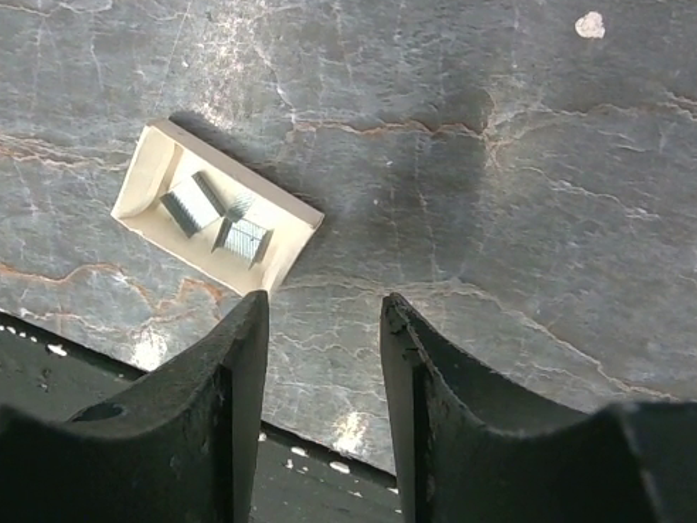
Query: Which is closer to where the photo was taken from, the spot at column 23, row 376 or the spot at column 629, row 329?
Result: That's the spot at column 629, row 329.
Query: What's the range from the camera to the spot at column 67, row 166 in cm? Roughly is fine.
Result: Maybe 17 cm.
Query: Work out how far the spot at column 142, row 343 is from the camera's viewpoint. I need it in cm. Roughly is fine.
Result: 19 cm, roughly.
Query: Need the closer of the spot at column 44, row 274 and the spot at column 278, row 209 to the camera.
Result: The spot at column 278, row 209 is closest.
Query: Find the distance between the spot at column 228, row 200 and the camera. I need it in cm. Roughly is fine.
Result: It's 16 cm away.
